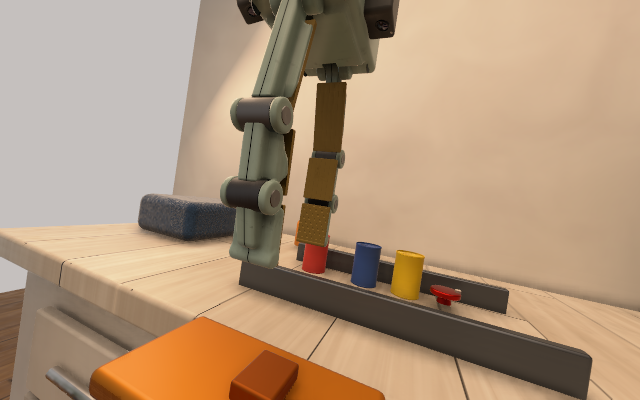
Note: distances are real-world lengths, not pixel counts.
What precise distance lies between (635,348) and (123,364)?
84.0cm

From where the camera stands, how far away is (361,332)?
14.60 inches

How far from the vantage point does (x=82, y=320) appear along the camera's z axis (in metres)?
0.54

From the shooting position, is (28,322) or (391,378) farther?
(28,322)

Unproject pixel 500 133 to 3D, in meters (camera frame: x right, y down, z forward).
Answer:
(0.676, -0.249, 0.884)

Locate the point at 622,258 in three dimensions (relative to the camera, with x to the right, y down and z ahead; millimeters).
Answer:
(963, 186, 752)

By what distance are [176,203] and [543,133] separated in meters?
1.28

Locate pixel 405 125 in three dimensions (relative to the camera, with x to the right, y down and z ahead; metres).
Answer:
(0.364, -0.317, 1.006)

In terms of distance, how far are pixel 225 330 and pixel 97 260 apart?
16.49 inches

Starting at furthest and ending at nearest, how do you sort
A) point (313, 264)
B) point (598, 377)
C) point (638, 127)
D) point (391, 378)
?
point (638, 127) → point (313, 264) → point (598, 377) → point (391, 378)

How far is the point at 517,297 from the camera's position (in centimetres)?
68.1

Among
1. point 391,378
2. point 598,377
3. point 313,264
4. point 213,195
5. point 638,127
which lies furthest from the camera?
point 213,195

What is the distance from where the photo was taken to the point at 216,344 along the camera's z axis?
25.5 centimetres

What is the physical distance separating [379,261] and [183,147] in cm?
141.5

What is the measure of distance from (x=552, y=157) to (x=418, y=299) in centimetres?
75.0

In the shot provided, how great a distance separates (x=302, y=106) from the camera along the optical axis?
3.895 ft

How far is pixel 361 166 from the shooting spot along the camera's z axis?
106.6 cm

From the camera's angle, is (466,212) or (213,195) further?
(213,195)

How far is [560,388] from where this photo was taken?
29.9cm

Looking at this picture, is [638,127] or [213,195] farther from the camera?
[213,195]

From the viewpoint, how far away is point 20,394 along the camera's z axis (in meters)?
0.62

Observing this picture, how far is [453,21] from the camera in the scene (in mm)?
959

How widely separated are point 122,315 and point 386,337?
0.44 m
